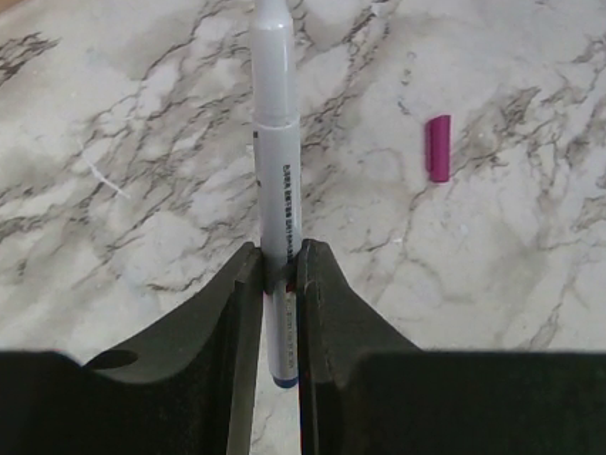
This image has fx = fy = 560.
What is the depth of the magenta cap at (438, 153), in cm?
34.5
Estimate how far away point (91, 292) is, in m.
0.273
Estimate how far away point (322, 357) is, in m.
0.075
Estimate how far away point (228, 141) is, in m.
0.306
